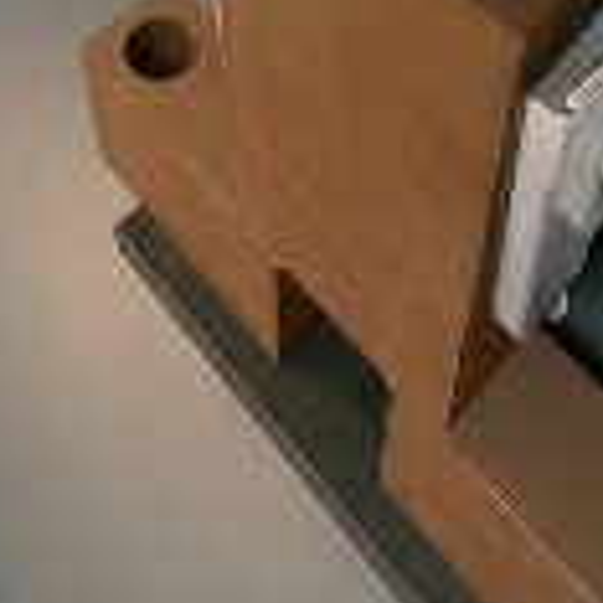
Camera-to-point (74, 85) range in m? Roughly is fine. Digits only.
Answer: 0.28
For this photo, is point (146, 115) or point (316, 538) closer to the camera?
Answer: point (146, 115)
For this image, determine the depth of the dark fixture seen at (316, 420). Use m. Roughly is fine. Digits only.
Answer: 0.19
Report the depth value at point (244, 100). Use m. Roughly is fine. Digits only.
Answer: 0.16
